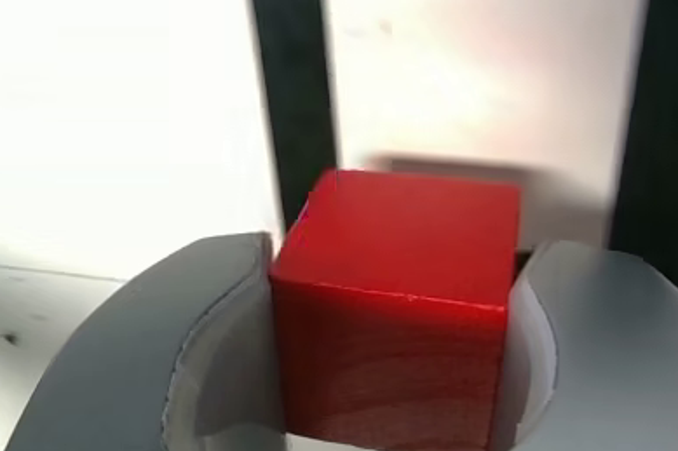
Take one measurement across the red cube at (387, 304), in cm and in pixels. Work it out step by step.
True span ≈ 5.3 cm
Edges: (369, 447), (404, 174)
Span in pixels = √((404 − 369)² + (447 − 174)²) = 275 px
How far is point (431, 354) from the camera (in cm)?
10.9
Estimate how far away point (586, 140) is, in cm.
14.2
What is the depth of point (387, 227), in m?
0.121
